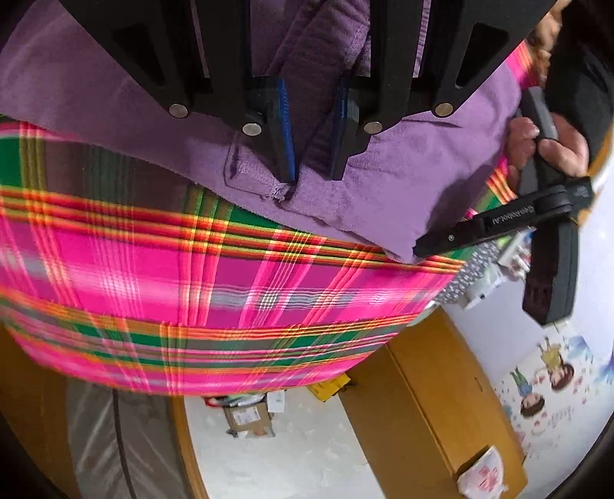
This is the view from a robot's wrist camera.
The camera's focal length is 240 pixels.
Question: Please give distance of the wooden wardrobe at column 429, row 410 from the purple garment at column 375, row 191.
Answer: 1190mm

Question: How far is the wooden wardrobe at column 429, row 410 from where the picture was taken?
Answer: 778mm

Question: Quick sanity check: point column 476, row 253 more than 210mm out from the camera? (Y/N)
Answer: Y

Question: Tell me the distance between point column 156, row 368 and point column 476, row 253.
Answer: 711mm

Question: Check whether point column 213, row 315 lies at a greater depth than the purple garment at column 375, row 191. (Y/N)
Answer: Y

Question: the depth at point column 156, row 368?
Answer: 256mm

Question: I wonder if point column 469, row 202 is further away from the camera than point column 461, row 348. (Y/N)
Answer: N

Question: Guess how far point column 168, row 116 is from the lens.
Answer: 81mm

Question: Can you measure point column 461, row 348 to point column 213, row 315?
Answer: 1452mm

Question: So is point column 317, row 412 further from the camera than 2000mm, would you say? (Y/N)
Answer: N

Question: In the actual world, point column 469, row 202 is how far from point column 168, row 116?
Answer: 241mm

